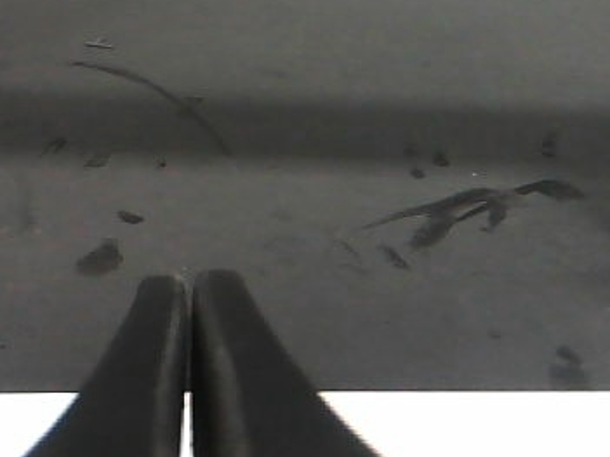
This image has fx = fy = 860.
How far away from the viewer does pixel (247, 169) sit? In millimetres, please. 471
ok so pixel (351, 369) and pixel (266, 391), which one is further away from the camera in this shot pixel (351, 369)
Estimate how far from the lens pixel (132, 431) is. In millimetres, please. 77
camera to pixel (263, 350) distance pls
In millimetres, please. 97
Quick sanity check: pixel (105, 334) more than 400 mm out from the camera? No.
Taking depth into account, what's the distance between pixel (351, 369) and pixel (504, 185)? In millimetres, please. 230
Let me know the depth of pixel (504, 185). In millimetres, please. 495
How far is pixel (105, 334) to pixel (266, 391)? In millimetres, please. 221
